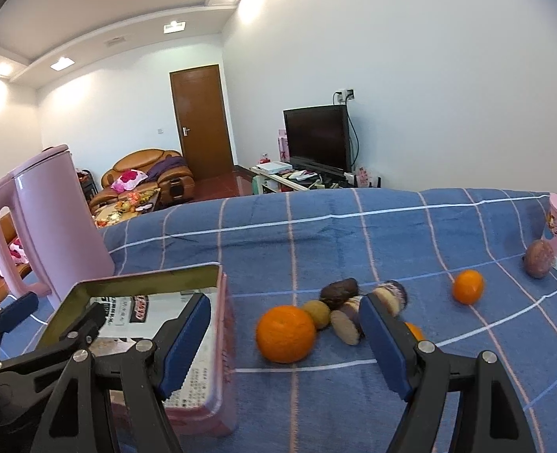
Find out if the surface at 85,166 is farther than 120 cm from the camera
yep
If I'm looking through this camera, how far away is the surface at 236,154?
416.6 cm
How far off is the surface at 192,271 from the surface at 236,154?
420.6 cm
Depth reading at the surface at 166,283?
23.3 cm
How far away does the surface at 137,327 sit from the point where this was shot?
20.9 cm
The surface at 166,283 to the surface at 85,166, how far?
429.5 cm
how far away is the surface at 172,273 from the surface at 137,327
7.4 cm
